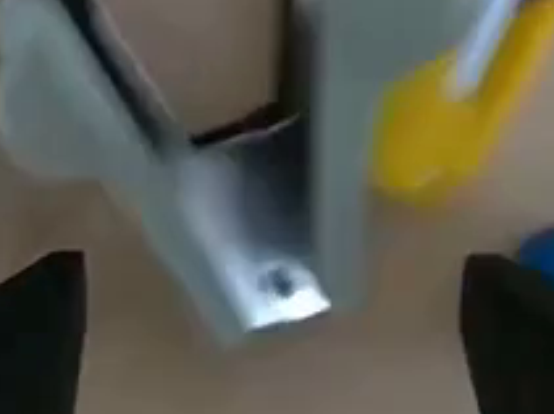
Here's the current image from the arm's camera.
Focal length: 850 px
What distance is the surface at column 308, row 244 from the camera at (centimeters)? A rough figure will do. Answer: 10
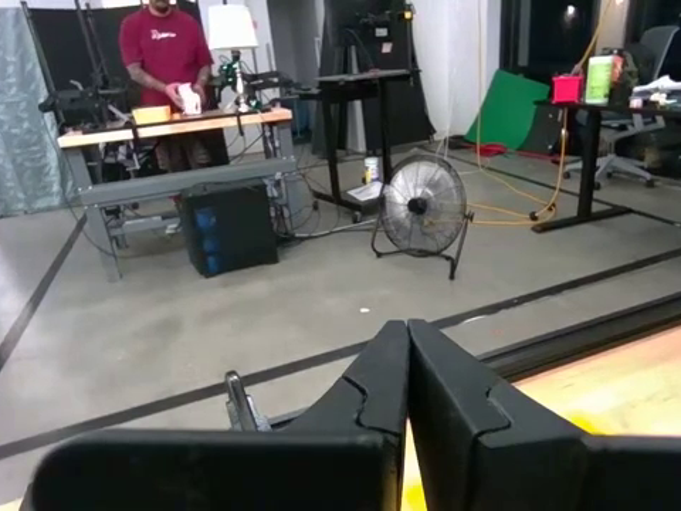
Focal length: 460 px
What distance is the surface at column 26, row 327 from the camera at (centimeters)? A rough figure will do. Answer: 227
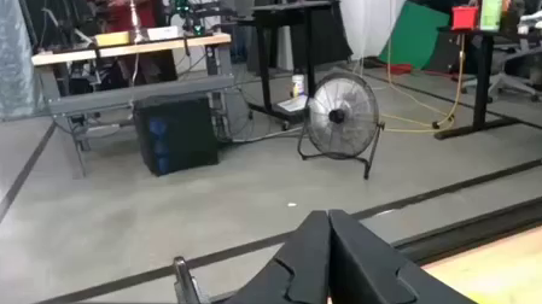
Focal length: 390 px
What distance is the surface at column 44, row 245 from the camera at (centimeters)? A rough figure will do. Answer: 196
